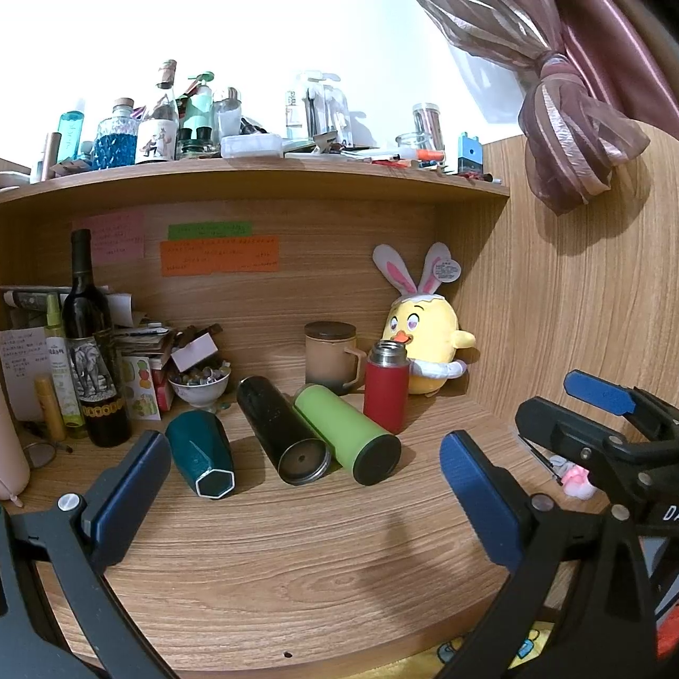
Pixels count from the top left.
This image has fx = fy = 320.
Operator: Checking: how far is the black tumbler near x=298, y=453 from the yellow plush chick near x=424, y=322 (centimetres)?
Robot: 31.1
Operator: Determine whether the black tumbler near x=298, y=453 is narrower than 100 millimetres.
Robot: Yes.
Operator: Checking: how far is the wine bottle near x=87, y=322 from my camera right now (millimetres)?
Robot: 338
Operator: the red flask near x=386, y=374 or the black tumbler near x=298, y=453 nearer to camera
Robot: black tumbler
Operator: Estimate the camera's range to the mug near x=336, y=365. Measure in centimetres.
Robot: 54.3
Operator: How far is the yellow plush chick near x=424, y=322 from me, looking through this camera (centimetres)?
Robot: 51.4
